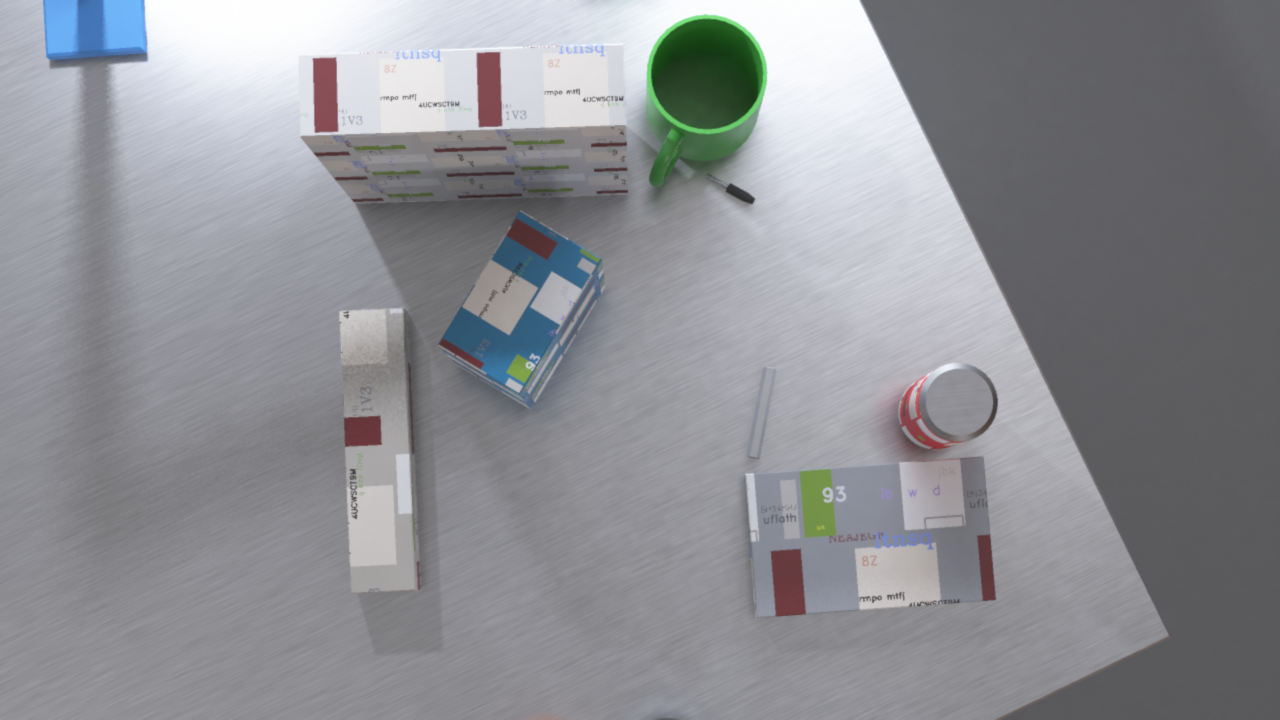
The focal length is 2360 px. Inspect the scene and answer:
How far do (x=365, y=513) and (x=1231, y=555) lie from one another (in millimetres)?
1098

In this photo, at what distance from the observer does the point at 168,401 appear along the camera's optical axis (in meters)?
1.72

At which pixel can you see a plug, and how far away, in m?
[732, 190], 1.722 m

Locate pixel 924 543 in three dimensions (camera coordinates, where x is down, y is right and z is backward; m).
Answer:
(0.131, 0.203, -1.685)

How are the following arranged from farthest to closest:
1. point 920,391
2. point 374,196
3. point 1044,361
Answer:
point 1044,361, point 374,196, point 920,391

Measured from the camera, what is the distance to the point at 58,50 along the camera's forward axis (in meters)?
1.72

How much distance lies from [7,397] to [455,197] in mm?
356

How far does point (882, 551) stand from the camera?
1.69 m

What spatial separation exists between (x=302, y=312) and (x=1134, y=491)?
1043 mm

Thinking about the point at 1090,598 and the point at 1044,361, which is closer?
the point at 1090,598

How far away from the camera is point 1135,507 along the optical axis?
2.42m

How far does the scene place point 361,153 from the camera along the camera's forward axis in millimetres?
1513

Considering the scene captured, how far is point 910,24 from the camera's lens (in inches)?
96.93

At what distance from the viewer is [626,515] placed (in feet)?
5.61

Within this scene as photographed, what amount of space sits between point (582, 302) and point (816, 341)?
20.3 cm

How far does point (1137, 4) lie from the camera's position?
2.46 metres

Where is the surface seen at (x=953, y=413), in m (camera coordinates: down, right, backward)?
(0.036, 0.210, -1.582)

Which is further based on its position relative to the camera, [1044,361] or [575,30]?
[1044,361]
